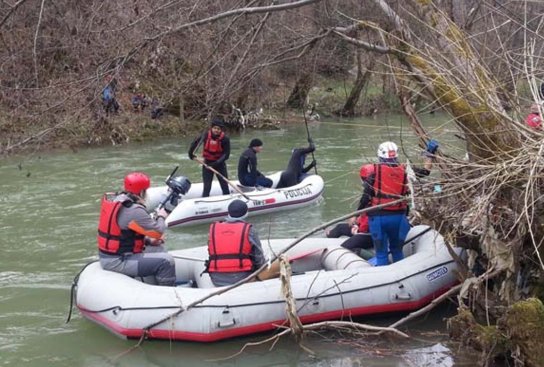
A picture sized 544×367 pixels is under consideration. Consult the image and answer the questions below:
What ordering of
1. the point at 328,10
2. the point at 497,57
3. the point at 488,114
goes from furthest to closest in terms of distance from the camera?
1. the point at 328,10
2. the point at 488,114
3. the point at 497,57

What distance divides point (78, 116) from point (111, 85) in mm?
465

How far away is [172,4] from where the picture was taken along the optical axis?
23.3ft

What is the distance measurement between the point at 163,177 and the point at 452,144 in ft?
28.4

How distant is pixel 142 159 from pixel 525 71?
1273cm

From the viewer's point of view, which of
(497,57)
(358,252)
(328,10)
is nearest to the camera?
(497,57)

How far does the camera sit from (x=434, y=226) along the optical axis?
5.56m

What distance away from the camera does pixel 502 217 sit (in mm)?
5264

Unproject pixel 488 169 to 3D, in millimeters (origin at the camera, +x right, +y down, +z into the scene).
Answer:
(1518, -100, 4823)

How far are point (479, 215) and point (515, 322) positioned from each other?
76 centimetres

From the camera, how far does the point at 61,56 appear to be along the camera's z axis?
12.2 m

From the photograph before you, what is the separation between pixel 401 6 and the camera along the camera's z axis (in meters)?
6.78

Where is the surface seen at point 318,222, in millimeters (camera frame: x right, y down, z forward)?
(704, 598, 10345)

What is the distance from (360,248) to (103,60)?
3.54m

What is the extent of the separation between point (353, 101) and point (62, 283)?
60.1ft

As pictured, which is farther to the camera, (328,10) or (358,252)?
(328,10)

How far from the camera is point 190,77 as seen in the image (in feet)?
24.3

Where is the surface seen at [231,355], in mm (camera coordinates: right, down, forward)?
(-345, 1462, 5776)

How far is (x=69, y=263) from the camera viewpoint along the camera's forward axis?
27.3 feet

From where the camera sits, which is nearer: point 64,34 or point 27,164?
point 64,34

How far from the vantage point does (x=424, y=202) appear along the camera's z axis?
5.47 m

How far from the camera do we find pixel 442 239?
22.3ft
